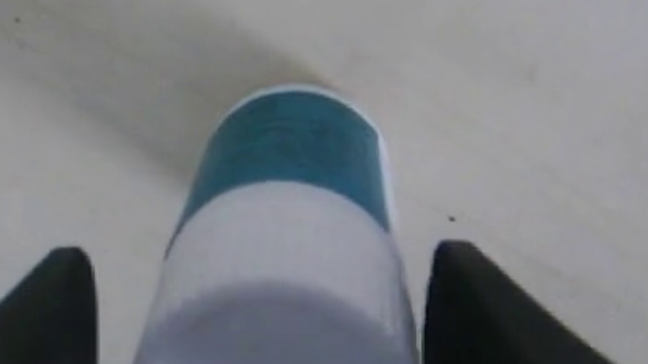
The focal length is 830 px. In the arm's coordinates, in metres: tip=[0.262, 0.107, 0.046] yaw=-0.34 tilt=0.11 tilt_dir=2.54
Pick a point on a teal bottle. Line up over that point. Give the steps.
Teal bottle: pixel (288, 219)
Going straight down, the gripper lands at: (259, 303)
Offset right in the image ≈ 0.004 m
Offset up in the image ≈ 0.016 m
Image right, in the arm's axes = (cos(yaw), sin(yaw)) = (cos(-0.34), sin(-0.34)) = (0.943, -0.333)
Image up, in the arm's axes = (-sin(yaw), cos(yaw)) = (0.333, 0.943)
Move = offset right × image right + offset up × image up = 0.004 × (0.943, -0.333) + 0.016 × (0.333, 0.943) = (0.009, 0.014) m
New position = tip + move = (0.262, 0.107) + (0.009, 0.014) = (0.271, 0.121) m
Length of the move = √(0.009² + 0.014²) = 0.017 m
Lined up before moving (within 0.02 m)? 0.017 < 0.02, so yes
